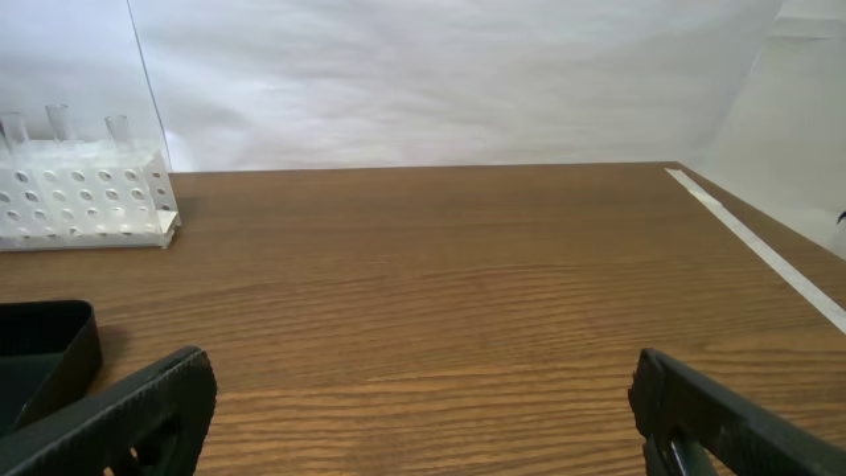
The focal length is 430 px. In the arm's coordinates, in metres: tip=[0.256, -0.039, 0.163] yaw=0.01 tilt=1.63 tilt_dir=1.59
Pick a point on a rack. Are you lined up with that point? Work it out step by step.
Rack: pixel (81, 200)
Going straight down, the gripper lands: below the image
Offset right in the image ≈ -0.328 m
Offset up in the image ≈ 0.266 m
Image right, in the arm's axes = (cos(yaw), sin(yaw)) = (cos(0.01), sin(0.01)) = (1.000, 0.010)
Image up, in the arm's axes = (-sin(yaw), cos(yaw)) = (-0.010, 1.000)
Move = offset right × image right + offset up × image up = -0.328 × (1.000, 0.010) + 0.266 × (-0.010, 1.000) = (-0.331, 0.263) m
Target = tip + move = (0.256, -0.039) + (-0.331, 0.263) = (-0.075, 0.224) m
Distance to move = √((-0.331)² + 0.263²) = 0.423 m
Lined up (within 0.02 m)? 0.423 ≥ 0.02, so no
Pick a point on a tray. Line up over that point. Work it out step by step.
Tray: pixel (48, 347)
Going straight down, the gripper lands: below the image
Offset right in the image ≈ -0.272 m
Offset up in the image ≈ 0.136 m
Image right, in the arm's axes = (cos(yaw), sin(yaw)) = (cos(0.01), sin(0.01)) = (1.000, 0.010)
Image up, in the arm's axes = (-sin(yaw), cos(yaw)) = (-0.010, 1.000)
Move = offset right × image right + offset up × image up = -0.272 × (1.000, 0.010) + 0.136 × (-0.010, 1.000) = (-0.273, 0.133) m
Target = tip + move = (0.256, -0.039) + (-0.273, 0.133) = (-0.017, 0.094) m
Distance to move = √((-0.273)² + 0.133²) = 0.304 m
Lined up to begin with (within 0.02 m)? 0.304 ≥ 0.02, so no
